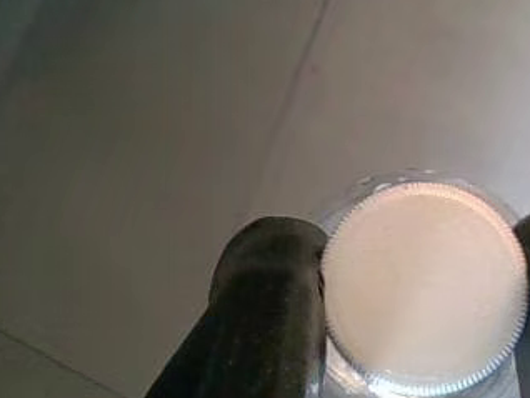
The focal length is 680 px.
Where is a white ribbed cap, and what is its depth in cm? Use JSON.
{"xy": [425, 277], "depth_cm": 8.9}
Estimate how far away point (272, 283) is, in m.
0.080
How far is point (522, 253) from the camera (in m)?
0.090
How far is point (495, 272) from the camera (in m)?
0.088
